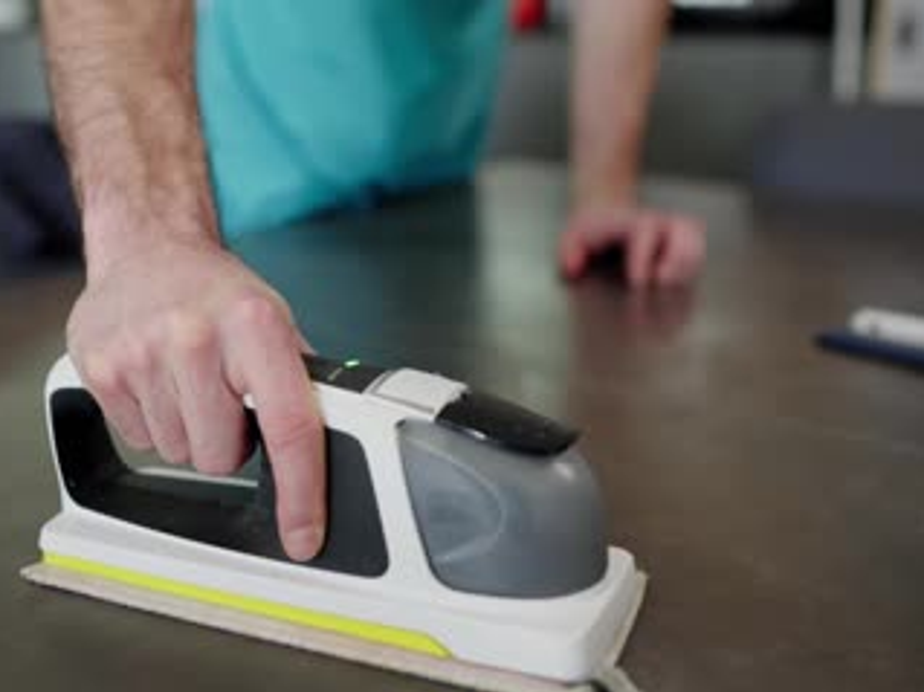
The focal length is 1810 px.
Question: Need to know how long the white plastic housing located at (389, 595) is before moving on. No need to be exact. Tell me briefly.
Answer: I'd put the white plastic housing located at (389, 595) at 10 inches.

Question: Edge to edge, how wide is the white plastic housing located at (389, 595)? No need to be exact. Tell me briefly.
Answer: Looks like 5 inches.

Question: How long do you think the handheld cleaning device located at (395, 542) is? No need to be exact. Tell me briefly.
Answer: Approximately 11 inches.

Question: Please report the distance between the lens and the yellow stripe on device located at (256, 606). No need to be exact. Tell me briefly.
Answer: It's about 34 inches away.

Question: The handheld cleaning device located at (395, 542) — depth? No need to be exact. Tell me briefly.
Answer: Roughly 33 inches.

